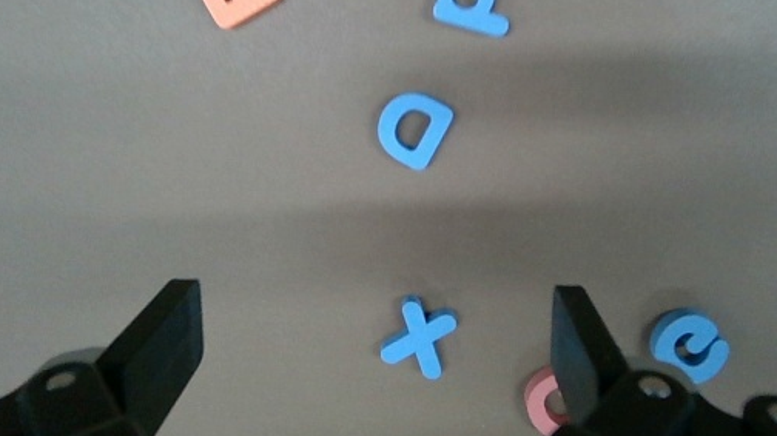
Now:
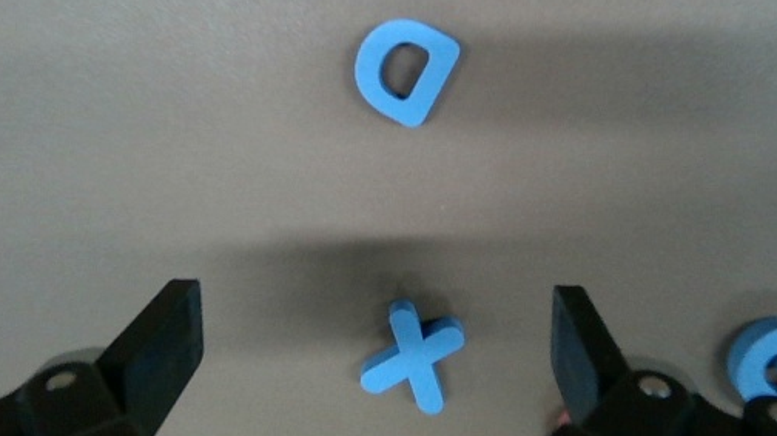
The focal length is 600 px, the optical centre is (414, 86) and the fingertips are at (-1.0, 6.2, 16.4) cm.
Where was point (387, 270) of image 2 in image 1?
[399, 272]
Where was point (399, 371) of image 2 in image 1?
[408, 348]
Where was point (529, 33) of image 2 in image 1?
[503, 102]
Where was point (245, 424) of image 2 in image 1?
[294, 387]
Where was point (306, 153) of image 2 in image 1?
[340, 187]
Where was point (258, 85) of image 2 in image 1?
[305, 137]
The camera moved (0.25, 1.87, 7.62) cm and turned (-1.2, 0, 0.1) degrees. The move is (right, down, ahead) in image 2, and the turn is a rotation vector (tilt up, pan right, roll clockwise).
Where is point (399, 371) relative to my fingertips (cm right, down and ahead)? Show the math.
Same point in image 1: (408, 348)
Lens distortion: small
Corrected for the turn = (408, 348) rotated by (1.2, 0, -0.1) degrees = (408, 333)
Parallax in y = 333 - 371 = -38 px
Pixels from centre = 333 - 86 = 247 px
Depth = (focal length * move down - pixels from centre * move ahead) / parallax = (600 * 1.87 - 247 * 7.62) / (-38) = (1122 - 1882.14) / (-38) = -760.14 / (-38) = 20.0 cm
Right of the camera = (x - centre x) * depth / focal length = (399 - 414) * 20.0 / 600 = -0.5 cm
Down from the camera = (y - centre y) * depth / focal length = (371 - 86) * 20.0 / 600 = 9.5 cm
Offset = (right, down, depth) - fingertips = (-0.5, 9.5, 20.0) - (-1.0, 6.2, 16.4) = (0.5, 3.3, 3.6) cm
Between the fingers? no
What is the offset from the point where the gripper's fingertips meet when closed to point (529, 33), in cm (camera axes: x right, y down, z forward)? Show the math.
Same point in image 1: (503, 102)
Lens distortion: small
Corrected for the turn = (503, 102) rotated by (1.2, 0, -0.1) degrees = (503, 89)
Parallax in y = 89 - 33 = 56 px
Pixels from centre = 89 - 86 = 3 px
Depth = (focal length * move down - pixels from centre * move ahead) / parallax = (600 * 1.87 - 3 * 7.62) / 56 = (1122 - 22.86) / 56 = 1099.14 / 56 = 19.6 cm
Right of the camera = (x - centre x) * depth / focal length = (529 - 414) * 19.6 / 600 = 3.8 cm
Down from the camera = (y - centre y) * depth / focal length = (33 - 86) * 19.6 / 600 = -1.7 cm
Offset = (right, down, depth) - fingertips = (3.8, -1.7, 19.6) - (-1.0, 6.2, 16.4) = (4.8, -7.9, 3.2) cm
Between the fingers? no
